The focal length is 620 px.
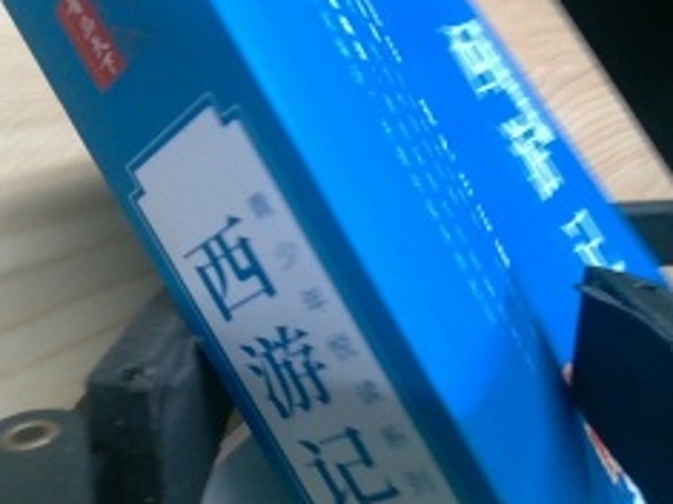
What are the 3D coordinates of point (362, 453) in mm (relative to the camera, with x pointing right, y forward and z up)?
(3, 71, -23)

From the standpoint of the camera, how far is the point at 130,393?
6.6 cm

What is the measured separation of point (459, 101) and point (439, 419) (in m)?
0.110

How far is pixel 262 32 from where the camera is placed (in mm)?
69

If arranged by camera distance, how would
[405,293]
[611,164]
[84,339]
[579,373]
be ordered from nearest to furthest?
[405,293] → [579,373] → [84,339] → [611,164]

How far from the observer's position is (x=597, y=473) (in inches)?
3.55

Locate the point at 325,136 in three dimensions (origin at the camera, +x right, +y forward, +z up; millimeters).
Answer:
(-1, 70, 13)

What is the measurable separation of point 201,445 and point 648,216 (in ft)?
0.626

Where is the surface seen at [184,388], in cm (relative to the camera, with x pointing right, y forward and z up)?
(-1.8, 7.2, -1.6)

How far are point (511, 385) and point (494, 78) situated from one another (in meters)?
0.125

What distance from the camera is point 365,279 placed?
0.065 m

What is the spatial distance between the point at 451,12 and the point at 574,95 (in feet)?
0.789

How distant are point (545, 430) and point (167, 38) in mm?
68

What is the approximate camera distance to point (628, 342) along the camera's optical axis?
83mm

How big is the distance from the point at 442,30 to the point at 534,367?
11.5 cm

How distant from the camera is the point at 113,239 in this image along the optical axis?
13.4 cm

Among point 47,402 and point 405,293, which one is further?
point 47,402

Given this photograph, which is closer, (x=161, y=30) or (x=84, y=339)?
(x=161, y=30)

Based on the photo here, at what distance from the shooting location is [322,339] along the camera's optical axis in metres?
0.069

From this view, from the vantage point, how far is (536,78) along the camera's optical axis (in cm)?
35.8

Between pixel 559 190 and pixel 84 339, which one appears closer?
pixel 84 339

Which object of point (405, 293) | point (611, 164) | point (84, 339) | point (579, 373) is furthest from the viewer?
point (611, 164)

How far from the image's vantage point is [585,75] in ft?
1.415
